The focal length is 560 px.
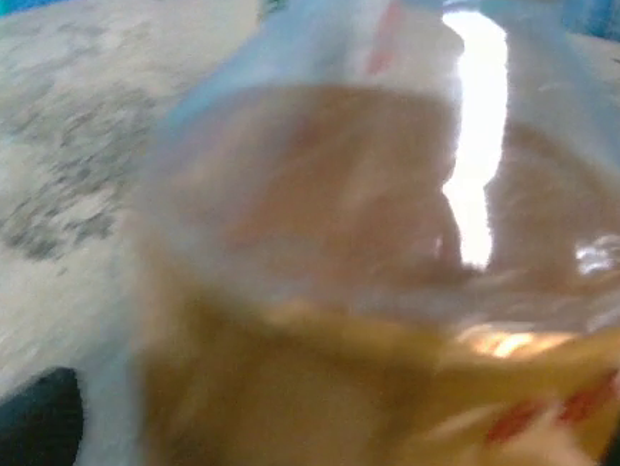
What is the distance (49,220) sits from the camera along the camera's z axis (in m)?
0.279

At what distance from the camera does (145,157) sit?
32.5 cm

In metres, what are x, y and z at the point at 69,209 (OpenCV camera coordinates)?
(-0.125, -0.012, 0.287)

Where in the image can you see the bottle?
[406,288]

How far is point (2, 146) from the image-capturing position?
1.089 feet

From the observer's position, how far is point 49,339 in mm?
221

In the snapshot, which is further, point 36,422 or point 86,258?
point 86,258

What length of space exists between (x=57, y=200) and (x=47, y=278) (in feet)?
0.196

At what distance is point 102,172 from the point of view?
0.316 m

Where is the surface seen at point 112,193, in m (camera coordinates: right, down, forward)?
(-0.107, -0.021, 0.300)

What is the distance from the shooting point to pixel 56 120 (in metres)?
0.361

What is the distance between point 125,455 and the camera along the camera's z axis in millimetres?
186

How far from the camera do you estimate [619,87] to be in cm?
45.0

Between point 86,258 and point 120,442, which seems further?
point 86,258

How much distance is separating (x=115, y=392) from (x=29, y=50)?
1.182ft

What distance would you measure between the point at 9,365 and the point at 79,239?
0.074 meters

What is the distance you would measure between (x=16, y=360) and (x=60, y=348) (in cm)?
1.6
